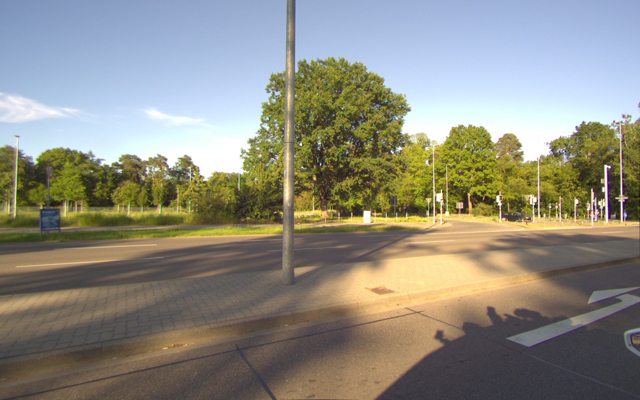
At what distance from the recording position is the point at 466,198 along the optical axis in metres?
79.3

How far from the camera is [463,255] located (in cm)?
858

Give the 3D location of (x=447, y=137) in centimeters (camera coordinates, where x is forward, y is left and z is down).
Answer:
(7807, -2982, -1484)

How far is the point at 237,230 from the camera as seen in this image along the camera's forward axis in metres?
17.1

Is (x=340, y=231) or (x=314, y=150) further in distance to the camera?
(x=314, y=150)

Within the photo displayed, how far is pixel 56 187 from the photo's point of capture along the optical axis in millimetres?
35866

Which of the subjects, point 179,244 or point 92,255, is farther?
point 179,244

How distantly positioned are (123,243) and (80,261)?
3820 mm

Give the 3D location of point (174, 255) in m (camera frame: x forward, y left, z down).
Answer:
(8.64, 3.88, 1.35)

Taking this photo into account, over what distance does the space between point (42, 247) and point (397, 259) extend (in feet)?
35.5

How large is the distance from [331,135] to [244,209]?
1951 cm

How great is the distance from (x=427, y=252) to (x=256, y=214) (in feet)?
60.5

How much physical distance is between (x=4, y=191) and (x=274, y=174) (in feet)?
142

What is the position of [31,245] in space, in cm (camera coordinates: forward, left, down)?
(1079, 956, 136)

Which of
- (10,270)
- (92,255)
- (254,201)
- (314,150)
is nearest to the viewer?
(10,270)

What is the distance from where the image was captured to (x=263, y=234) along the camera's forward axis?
1593 cm

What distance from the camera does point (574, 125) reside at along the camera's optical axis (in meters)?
78.4

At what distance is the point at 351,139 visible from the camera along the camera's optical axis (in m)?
40.4

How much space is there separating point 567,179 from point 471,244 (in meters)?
75.4

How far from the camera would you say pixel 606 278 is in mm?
6831

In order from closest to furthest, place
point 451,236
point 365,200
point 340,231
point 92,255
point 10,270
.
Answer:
point 10,270, point 92,255, point 451,236, point 340,231, point 365,200

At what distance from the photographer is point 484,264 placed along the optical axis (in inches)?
293

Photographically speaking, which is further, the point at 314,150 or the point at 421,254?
the point at 314,150
